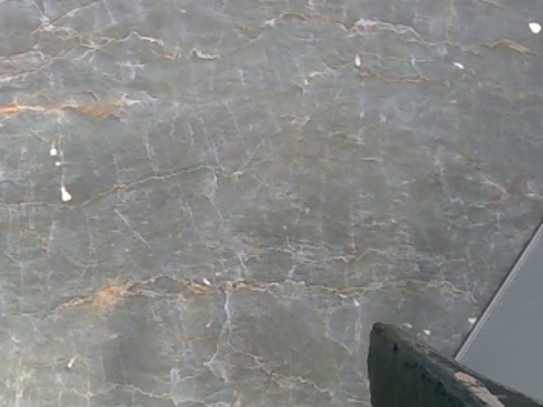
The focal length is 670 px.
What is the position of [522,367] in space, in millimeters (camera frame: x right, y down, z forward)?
(107, 72, 299)

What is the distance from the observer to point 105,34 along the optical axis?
0.361m

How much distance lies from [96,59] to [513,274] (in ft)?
0.831

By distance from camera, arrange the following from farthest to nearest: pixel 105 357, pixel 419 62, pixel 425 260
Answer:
pixel 419 62 → pixel 425 260 → pixel 105 357

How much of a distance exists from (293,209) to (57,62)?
0.149 m

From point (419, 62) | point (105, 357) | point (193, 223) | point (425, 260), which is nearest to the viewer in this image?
point (105, 357)

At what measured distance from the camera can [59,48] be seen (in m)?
0.354

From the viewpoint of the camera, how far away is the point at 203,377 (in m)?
0.328

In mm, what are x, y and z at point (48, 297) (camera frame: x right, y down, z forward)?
(-112, 47, 321)

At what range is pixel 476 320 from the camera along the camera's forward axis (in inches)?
14.46

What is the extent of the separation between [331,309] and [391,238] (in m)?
0.051

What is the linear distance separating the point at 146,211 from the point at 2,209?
7.4cm

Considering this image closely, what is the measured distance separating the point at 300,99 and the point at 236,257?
0.096 metres

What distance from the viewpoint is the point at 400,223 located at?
37.1cm

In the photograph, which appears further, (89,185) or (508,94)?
(508,94)

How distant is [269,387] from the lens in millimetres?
334

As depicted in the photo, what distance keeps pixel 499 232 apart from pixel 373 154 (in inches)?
3.21

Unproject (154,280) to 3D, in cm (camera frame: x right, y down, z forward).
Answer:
(-6.0, 3.9, 33.5)

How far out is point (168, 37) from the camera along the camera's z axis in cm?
36.9

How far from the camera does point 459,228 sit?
0.378 m

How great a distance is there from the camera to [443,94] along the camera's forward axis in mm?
396

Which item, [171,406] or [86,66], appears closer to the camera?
[171,406]

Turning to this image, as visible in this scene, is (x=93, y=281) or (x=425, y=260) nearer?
(x=93, y=281)
